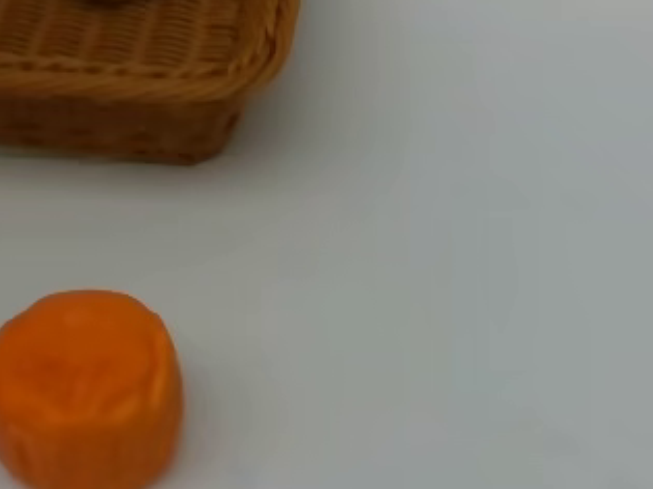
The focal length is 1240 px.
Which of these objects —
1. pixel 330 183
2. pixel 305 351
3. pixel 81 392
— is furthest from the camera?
pixel 330 183

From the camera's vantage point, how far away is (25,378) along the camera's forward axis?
0.387 meters

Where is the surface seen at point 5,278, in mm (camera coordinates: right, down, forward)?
(-128, 14, 495)

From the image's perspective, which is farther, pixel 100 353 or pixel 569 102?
pixel 569 102

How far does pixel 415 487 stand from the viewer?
430 millimetres

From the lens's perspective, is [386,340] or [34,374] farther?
[386,340]

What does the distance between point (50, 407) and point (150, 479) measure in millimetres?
51

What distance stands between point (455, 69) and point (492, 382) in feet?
0.628

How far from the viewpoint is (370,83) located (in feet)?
1.943

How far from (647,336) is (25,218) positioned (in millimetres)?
255

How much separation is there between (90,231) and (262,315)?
0.282ft

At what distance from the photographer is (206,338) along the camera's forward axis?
1.563 ft

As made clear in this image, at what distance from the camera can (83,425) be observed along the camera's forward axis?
0.383 meters

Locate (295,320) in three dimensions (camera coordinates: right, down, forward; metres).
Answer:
(-0.012, 0.029, 0.485)

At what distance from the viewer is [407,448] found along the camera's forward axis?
0.442 meters

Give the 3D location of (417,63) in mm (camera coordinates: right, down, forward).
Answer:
(43, -86, 605)

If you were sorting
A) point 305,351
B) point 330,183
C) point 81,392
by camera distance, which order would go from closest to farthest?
point 81,392 → point 305,351 → point 330,183

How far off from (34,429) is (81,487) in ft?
0.106

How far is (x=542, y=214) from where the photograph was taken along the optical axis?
53.1cm

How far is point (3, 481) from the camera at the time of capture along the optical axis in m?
0.425

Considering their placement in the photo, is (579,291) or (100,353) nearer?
(100,353)

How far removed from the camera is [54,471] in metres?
0.398
